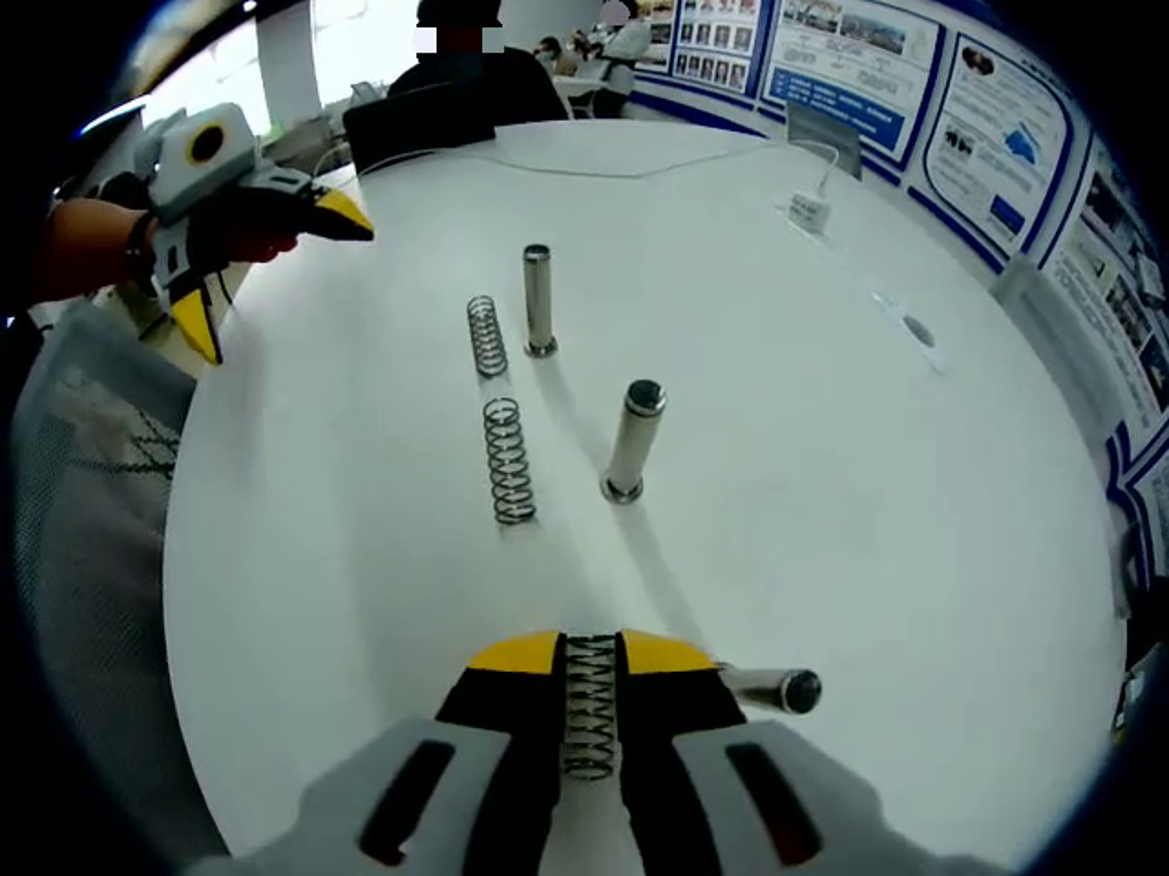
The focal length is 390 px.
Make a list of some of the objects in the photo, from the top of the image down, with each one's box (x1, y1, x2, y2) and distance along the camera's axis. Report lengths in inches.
- white power adapter: [789, 192, 831, 235]; 11.4 in
- silver metal pin: [522, 245, 559, 358]; 7.2 in
- silver metal pin: [601, 380, 667, 504]; 5.5 in
- silver metal pin: [721, 666, 822, 715]; 2.6 in

